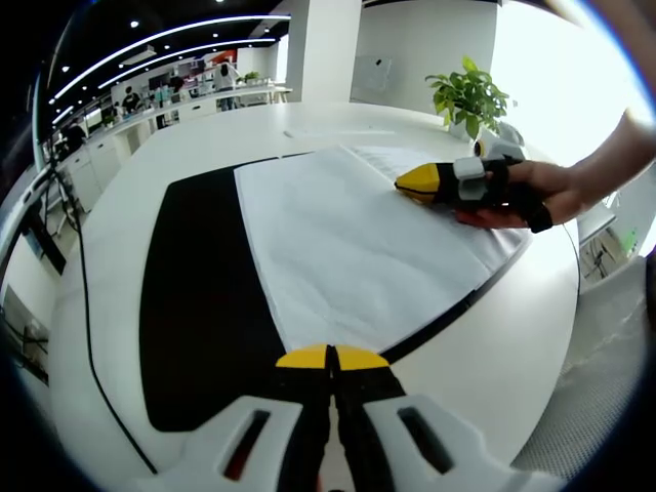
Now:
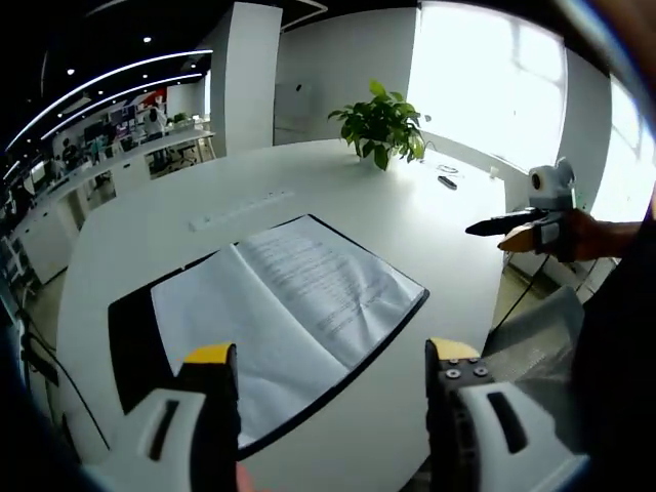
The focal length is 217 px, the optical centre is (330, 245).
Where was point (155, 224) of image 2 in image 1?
[241, 131]
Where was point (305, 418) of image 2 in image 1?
[448, 324]
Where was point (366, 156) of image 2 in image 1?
[458, 123]
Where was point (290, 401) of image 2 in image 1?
[432, 292]
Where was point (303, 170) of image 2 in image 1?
[397, 122]
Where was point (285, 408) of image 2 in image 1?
[427, 302]
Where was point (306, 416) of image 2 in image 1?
[449, 321]
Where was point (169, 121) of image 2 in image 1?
[239, 80]
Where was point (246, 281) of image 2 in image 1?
[365, 172]
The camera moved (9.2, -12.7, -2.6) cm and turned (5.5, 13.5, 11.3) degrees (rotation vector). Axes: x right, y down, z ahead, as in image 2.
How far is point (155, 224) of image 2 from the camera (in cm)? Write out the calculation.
Match in image 1: (241, 131)
Lens distortion: too large to triangulate
Depth ~ 42.6 cm
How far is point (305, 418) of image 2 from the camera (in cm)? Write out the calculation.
Match in image 1: (448, 324)
Lens distortion: too large to triangulate
Depth ~ 17.5 cm
